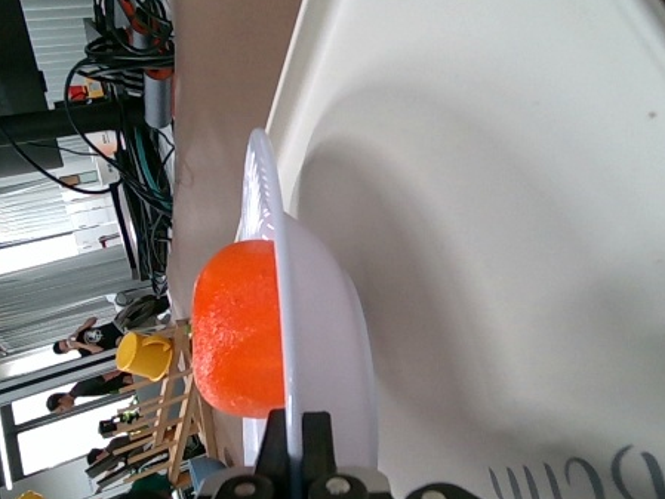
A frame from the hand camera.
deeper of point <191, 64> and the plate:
point <191, 64>
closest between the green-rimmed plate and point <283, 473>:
Not in the image.
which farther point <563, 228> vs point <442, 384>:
point <442, 384>
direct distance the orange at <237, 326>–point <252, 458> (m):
0.151
